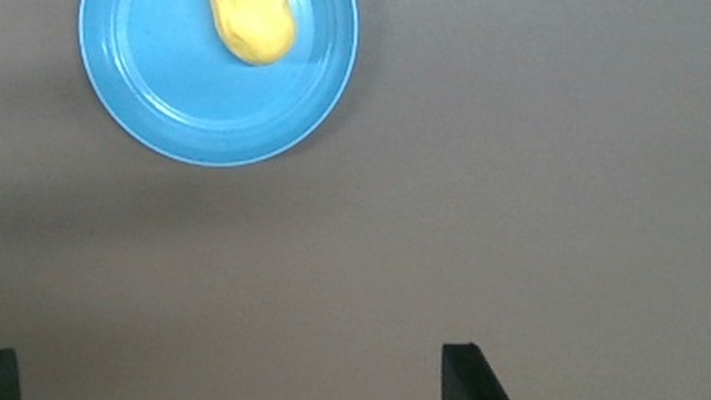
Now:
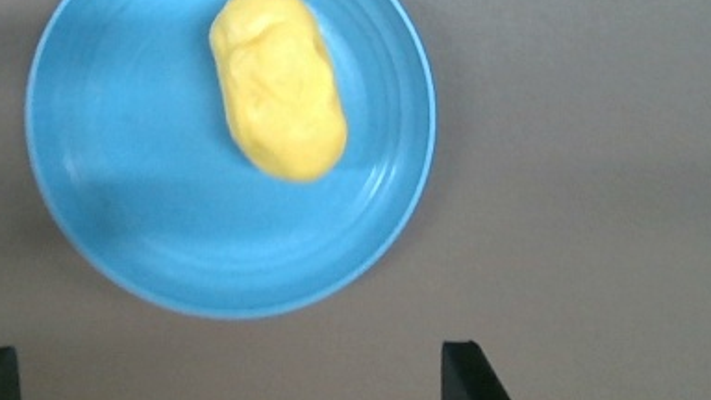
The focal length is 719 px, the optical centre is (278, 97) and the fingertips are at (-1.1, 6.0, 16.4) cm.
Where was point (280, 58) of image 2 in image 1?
out of view
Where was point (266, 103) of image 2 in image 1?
[239, 6]
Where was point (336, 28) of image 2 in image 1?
out of view
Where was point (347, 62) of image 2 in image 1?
out of view
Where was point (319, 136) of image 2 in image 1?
[276, 28]
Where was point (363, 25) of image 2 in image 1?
out of view
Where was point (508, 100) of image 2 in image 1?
[412, 10]
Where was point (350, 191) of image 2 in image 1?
[303, 78]
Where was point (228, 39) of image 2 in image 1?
out of view
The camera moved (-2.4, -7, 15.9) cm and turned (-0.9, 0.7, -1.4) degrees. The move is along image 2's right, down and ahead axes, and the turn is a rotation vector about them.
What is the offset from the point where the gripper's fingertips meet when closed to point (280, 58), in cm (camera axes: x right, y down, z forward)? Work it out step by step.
Same point in image 1: out of view, so can't triangulate
Depth by eye ≈ 30.9 cm
Right of the camera = (x − centre x) × depth / focal length = (280 − 278) × 30.9 / 719 = 0.1 cm
Down from the camera = (y − centre y) × depth / focal length = (58 − 97) × 30.9 / 719 = -1.7 cm
Offset = (right, down, depth) − fingertips = (0.1, -1.7, 30.9) − (-1.1, 6.0, 16.4) = (1.2, -7.7, 14.5) cm
Would closing now pinch that exact spot? no
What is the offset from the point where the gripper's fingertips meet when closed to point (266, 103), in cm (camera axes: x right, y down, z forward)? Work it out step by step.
Same point in image 1: (239, 6)
Lens distortion: small
With the camera's turn undone = (239, 6) rotated by (0.9, -0.7, 1.4) degrees = (232, -7)
Shift in y = -7 − 103 = -110 px
Pixels from centre = -7 − 97 = -104 px
Depth = (focal length × move down − pixels from centre × move ahead) / shift = (719 × (-7) − (-104) × 15.9) / (-110) = (-5033 − (-1653.6)) / (-110) = -3379.4 / (-110) = 30.7 cm
Right of the camera = (x − centre x) × depth / focal length = (266 − 278) × 30.7 / 719 = -0.5 cm
Down from the camera = (y − centre y) × depth / focal length = (103 − 97) × 30.7 / 719 = 0.3 cm
Offset = (right, down, depth) − fingertips = (-0.5, 0.3, 30.7) − (-1.1, 6.0, 16.4) = (0.6, -5.7, 14.3) cm
Would closing now pinch that exact spot? no
